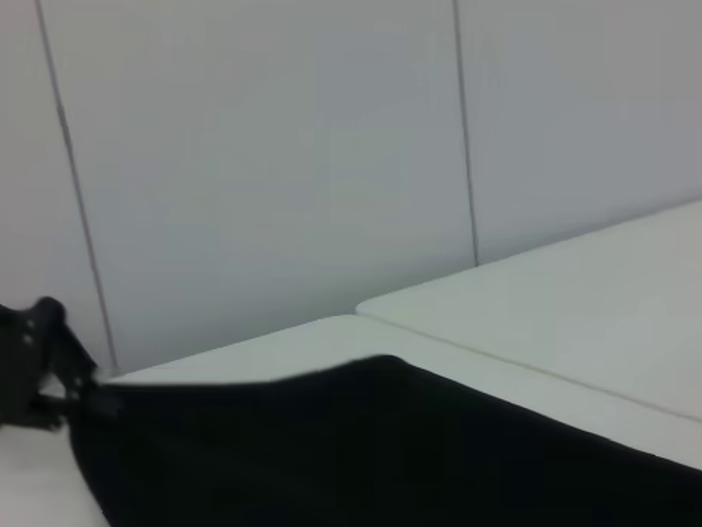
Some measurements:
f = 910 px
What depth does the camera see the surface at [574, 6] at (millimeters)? About 988 mm.
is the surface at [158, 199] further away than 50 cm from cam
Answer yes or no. Yes.
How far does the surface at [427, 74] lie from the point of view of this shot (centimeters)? Maybe 92 cm.
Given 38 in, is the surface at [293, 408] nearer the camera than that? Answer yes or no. Yes.
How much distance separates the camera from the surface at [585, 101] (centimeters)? Depth: 102 cm.
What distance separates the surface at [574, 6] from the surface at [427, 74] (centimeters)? ~19 cm
